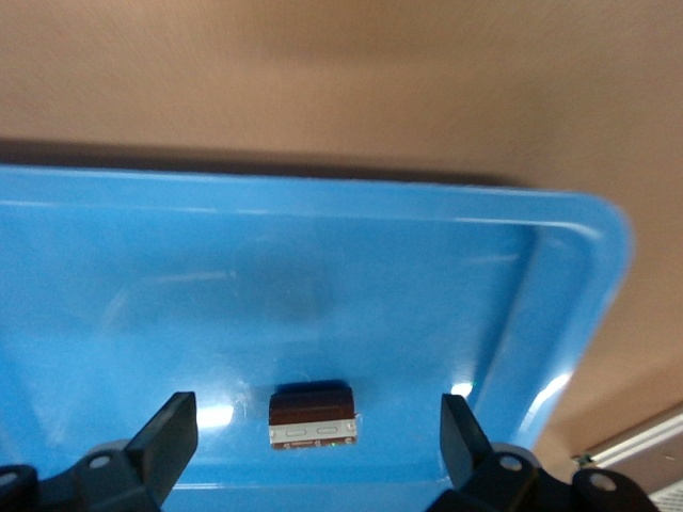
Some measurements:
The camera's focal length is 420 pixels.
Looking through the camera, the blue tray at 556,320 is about 7.6 inches away.
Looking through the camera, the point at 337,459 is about 10.9 inches away.
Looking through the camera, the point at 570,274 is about 7.2 inches away.
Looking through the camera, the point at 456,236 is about 7.6 inches away.
